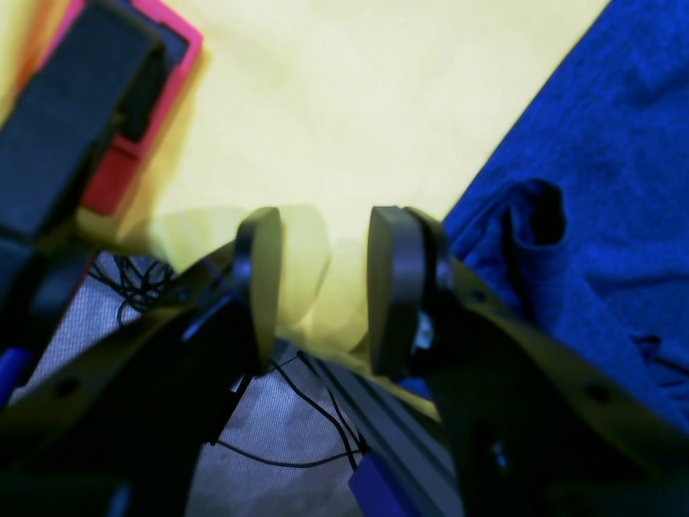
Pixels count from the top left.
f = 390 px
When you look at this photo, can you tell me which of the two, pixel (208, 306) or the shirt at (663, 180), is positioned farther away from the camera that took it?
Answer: The shirt at (663, 180) is deeper.
